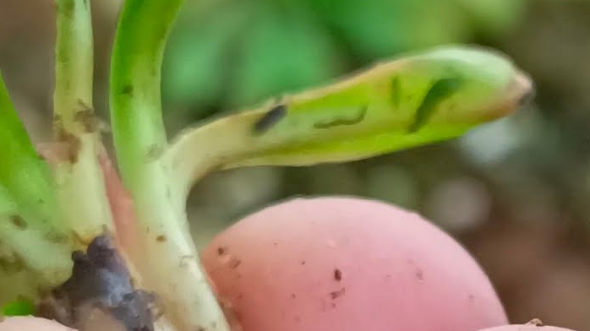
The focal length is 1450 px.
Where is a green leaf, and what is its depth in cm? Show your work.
Position in the image: (359, 114)
Opposite edges: (165, 163), (525, 75)
Apparent size = sqrt((525 - 165)^2 + (163 - 75)^2) = 371 px
True size: about 2.0 cm
Depth = focal length * true size / apparent size = 1450 * 2.0 / 371 = 7.8 cm
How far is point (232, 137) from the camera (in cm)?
7.7
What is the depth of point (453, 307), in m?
0.083
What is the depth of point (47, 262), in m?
0.070
